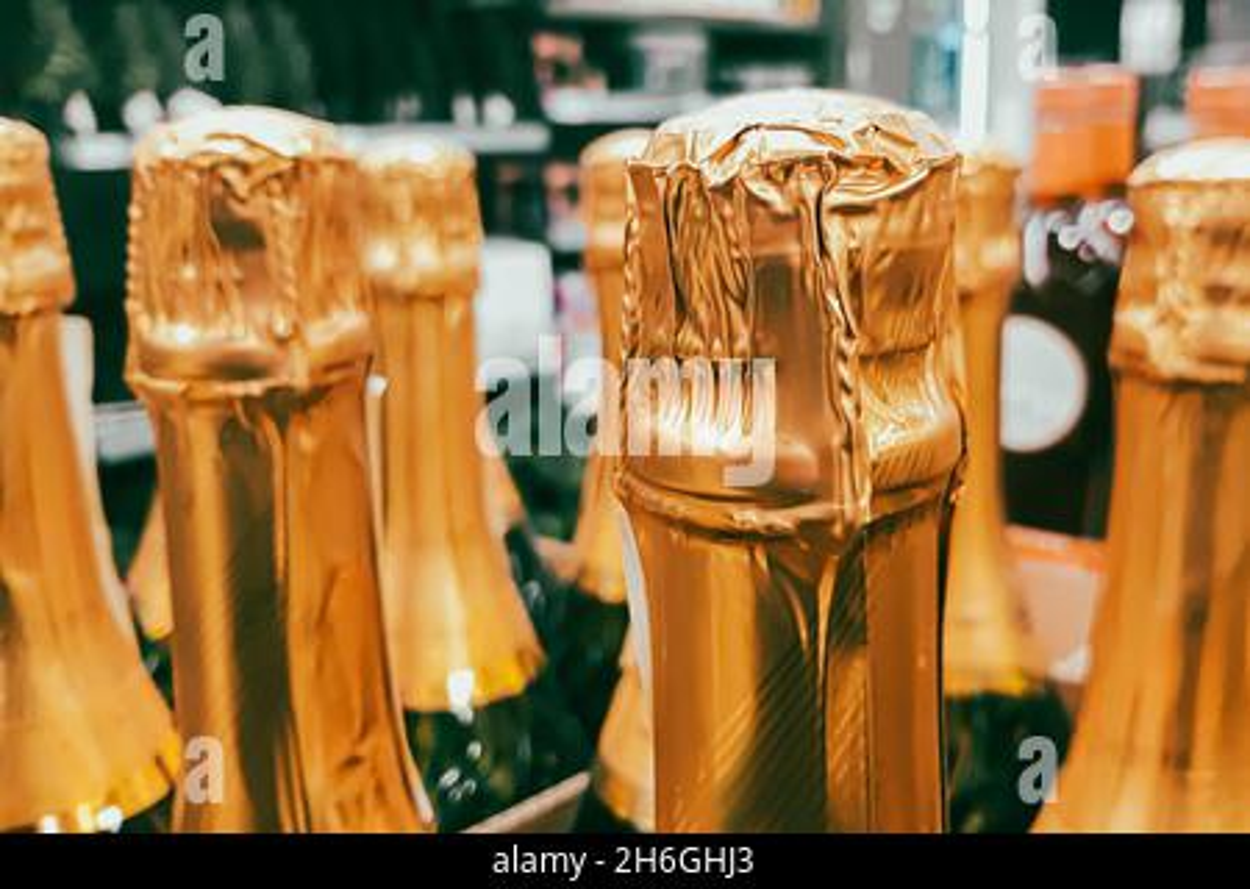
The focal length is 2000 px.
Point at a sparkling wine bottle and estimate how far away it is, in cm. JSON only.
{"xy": [268, 476], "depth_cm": 30.5}
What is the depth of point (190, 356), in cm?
29.2
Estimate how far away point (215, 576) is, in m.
0.31
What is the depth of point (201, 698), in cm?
31.6
